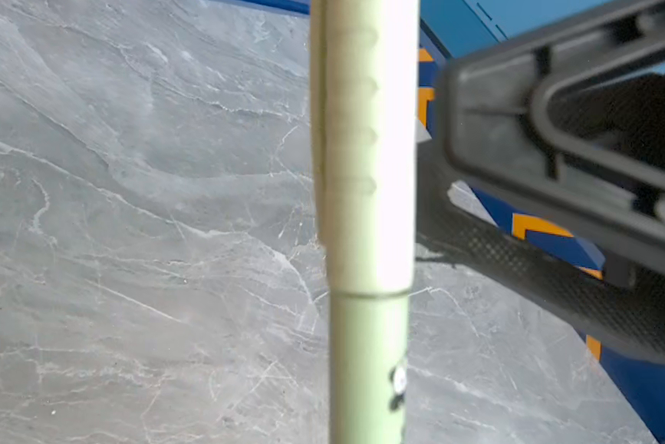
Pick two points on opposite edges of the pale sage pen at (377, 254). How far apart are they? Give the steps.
Physical size ≈ 1.3 cm
Edge pixels: (325, 254), (414, 255)
Apparent size = √((414 - 325)² + (255 - 254)²) = 89 px
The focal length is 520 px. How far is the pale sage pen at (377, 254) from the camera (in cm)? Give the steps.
Depth = focal length · physical size / apparent size = 520 · 1.3 / 89 = 7.6 cm
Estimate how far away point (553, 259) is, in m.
0.118
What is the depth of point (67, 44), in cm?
43.5
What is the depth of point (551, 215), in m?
0.072
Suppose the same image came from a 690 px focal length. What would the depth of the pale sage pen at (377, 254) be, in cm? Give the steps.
Depth = focal length · physical size / apparent size = 690 · 1.3 / 89 = 10.1 cm
